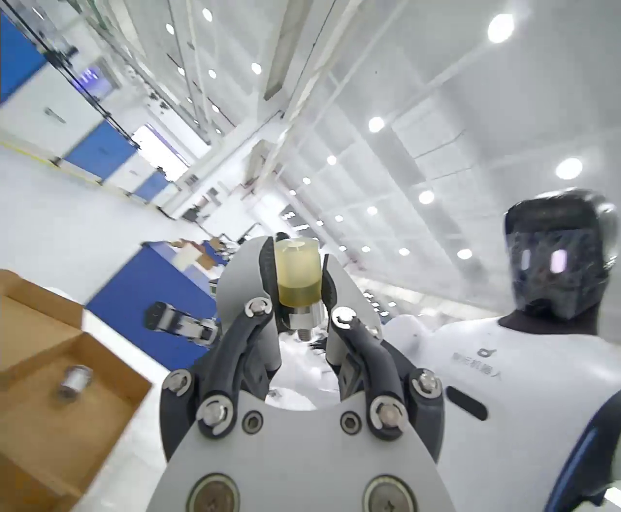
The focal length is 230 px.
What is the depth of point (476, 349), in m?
0.359
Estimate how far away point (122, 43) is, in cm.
407.3
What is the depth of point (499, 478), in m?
0.255
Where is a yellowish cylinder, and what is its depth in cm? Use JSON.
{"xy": [298, 262], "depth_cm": 12.1}
